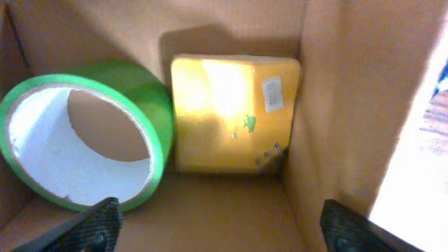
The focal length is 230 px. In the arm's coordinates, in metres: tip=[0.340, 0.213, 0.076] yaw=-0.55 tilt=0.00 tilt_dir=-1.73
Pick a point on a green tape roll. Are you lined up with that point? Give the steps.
Green tape roll: pixel (75, 176)
Going straight down, the gripper lands at: (222, 133)
Offset right in the picture ~ -0.102 m
Offset up in the picture ~ -0.027 m
Picture right, in the arm's axes = (cos(yaw), sin(yaw)) = (cos(-0.55), sin(-0.55)) = (0.853, -0.523)
Picture up, in the arm's axes = (-sin(yaw), cos(yaw)) = (0.523, 0.853)
Move = offset right * picture right + offset up * picture up = -0.102 * (0.853, -0.523) + (-0.027) * (0.523, 0.853) = (-0.101, 0.030) m
Goal = tip + move = (0.340, 0.213) + (-0.101, 0.030) = (0.239, 0.243) m
Length of the move = sqrt((-0.101)**2 + 0.030**2) = 0.105 m
Lined up (within 0.02 m)? 0.105 >= 0.02, so no
